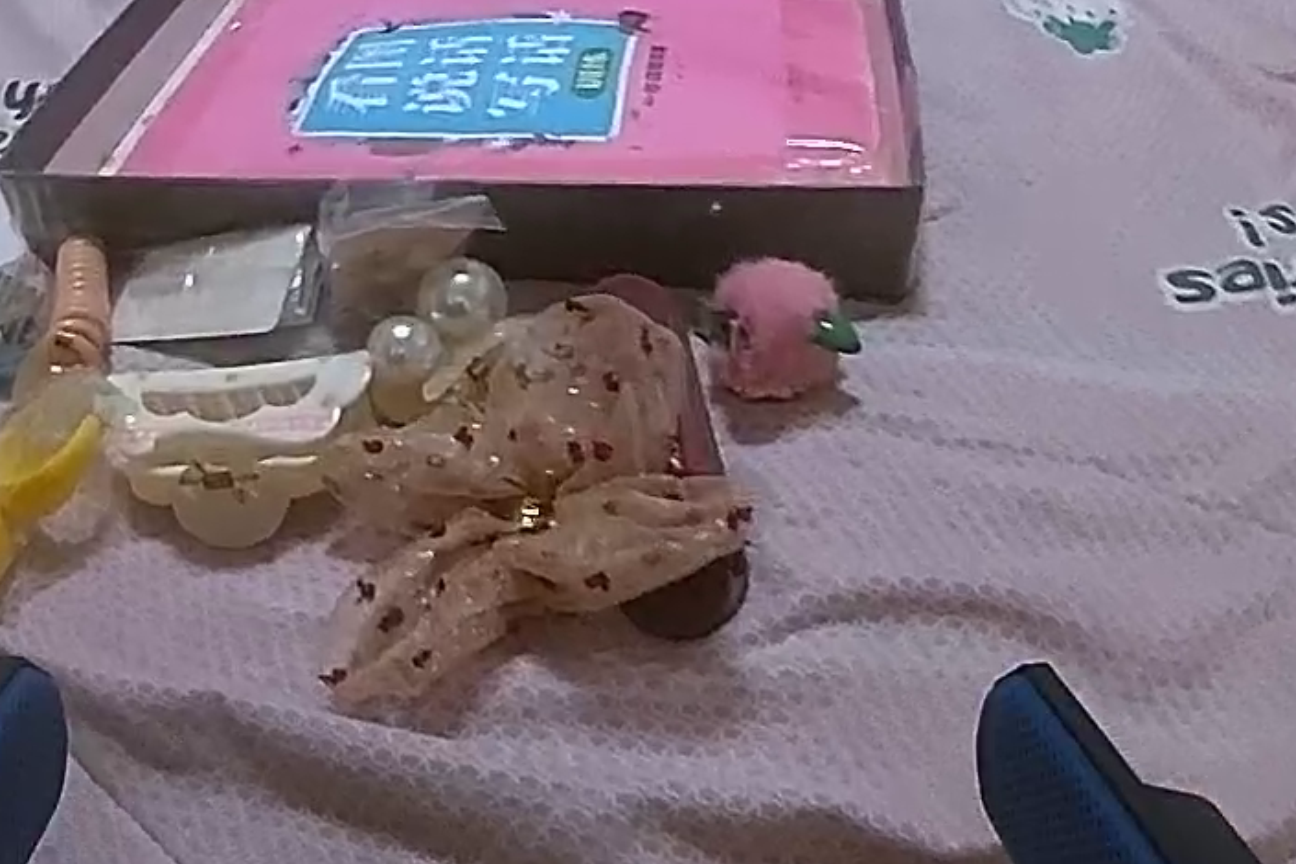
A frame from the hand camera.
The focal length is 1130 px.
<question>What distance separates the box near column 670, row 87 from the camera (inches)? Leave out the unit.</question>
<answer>16.3</answer>
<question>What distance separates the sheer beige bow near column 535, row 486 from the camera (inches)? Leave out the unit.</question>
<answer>10.2</answer>
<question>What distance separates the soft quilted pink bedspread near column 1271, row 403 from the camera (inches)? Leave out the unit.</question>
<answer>10.5</answer>
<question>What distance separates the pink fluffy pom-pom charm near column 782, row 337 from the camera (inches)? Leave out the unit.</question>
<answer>11.0</answer>
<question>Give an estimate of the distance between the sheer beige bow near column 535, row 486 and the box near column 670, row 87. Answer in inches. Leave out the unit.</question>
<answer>8.3</answer>
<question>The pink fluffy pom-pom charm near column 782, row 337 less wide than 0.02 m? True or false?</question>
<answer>False.</answer>
